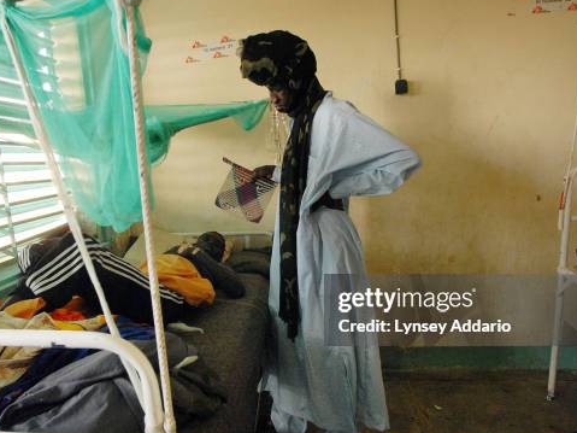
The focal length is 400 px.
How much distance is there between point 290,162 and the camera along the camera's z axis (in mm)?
1422

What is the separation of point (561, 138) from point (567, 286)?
2.40 feet

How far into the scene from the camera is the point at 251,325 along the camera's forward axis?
1390 mm

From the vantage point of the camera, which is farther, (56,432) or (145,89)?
(145,89)

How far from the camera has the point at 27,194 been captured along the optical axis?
1.61m

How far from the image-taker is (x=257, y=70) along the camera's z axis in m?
1.33

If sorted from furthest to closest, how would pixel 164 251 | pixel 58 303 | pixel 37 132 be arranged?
1. pixel 164 251
2. pixel 58 303
3. pixel 37 132

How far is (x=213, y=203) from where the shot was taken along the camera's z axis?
225 cm

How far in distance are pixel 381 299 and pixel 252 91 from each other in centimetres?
134

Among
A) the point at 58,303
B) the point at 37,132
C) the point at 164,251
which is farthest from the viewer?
the point at 164,251

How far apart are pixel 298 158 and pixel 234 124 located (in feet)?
2.98

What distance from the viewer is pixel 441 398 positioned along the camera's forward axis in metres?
2.02

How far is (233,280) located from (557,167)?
1727mm

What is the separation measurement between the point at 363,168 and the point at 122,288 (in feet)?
2.77

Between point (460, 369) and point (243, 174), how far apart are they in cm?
159

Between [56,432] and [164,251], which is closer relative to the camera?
[56,432]

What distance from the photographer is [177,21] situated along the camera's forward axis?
2093 mm

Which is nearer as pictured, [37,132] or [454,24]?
[37,132]

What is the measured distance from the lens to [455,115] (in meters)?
2.11

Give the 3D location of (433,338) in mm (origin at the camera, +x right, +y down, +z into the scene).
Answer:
(785, 668, 2259)

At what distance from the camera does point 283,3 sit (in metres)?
2.07

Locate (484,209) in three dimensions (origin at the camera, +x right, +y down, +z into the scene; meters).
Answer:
(1.02, -0.03, 2.19)

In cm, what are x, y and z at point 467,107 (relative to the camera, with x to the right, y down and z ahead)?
(89, -54, 211)
